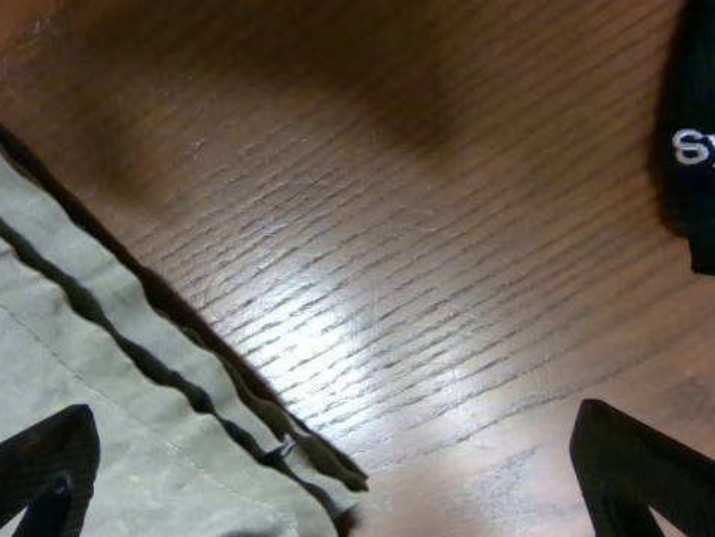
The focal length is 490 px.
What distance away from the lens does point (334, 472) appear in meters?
0.17

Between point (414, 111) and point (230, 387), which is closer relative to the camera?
point (414, 111)

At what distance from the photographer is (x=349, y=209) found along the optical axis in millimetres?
134

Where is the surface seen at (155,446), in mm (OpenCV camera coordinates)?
(-68, 60, 159)

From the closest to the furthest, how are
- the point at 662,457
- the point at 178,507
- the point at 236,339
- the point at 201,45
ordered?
the point at 662,457
the point at 201,45
the point at 236,339
the point at 178,507

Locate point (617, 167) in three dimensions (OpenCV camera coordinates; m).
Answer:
(0.071, -0.028, 0.136)

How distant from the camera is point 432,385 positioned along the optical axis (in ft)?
0.52

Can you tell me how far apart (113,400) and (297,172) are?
0.312ft

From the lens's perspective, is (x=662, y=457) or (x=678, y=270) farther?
(x=678, y=270)

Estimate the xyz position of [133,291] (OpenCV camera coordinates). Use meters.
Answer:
(-0.065, 0.007, 0.137)

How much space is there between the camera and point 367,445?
16.7 centimetres

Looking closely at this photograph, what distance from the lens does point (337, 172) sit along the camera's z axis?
0.424 feet

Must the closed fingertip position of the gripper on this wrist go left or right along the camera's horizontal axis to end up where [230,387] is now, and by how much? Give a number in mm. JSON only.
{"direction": "left", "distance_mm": 35}

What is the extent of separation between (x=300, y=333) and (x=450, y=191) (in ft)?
0.20

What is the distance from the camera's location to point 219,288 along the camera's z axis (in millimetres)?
139

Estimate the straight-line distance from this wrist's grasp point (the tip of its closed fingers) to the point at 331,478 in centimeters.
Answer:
8.6

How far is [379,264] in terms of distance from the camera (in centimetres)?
14.1

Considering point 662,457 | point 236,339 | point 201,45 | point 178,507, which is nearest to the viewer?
point 662,457

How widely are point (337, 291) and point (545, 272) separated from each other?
0.204 ft

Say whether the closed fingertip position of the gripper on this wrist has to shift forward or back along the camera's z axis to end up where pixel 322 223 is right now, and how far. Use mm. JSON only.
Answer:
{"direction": "forward", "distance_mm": 39}

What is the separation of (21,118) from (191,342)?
0.07m

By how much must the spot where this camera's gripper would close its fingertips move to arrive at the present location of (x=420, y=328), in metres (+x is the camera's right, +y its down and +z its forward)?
(0.025, -0.016, 0.056)

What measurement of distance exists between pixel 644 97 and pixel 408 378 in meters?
0.10

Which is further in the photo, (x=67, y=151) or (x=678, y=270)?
(x=678, y=270)

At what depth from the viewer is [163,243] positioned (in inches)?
5.21

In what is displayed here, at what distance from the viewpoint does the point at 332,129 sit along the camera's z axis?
0.12 metres

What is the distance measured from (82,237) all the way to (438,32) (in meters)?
0.11
